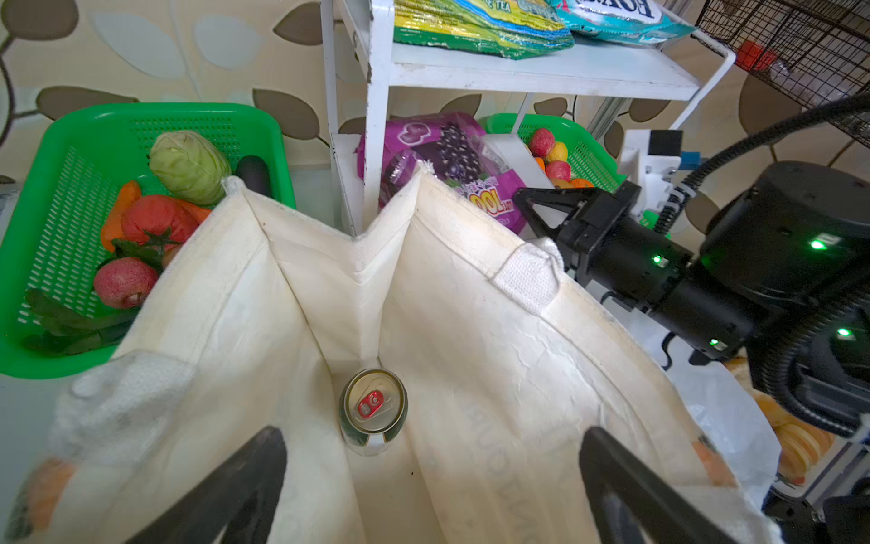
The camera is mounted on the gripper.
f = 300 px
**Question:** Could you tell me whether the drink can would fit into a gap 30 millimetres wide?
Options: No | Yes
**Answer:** No

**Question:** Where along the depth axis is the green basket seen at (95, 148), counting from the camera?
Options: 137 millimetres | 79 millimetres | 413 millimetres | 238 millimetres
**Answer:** 413 millimetres

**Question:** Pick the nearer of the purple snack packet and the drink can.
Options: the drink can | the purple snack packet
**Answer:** the drink can

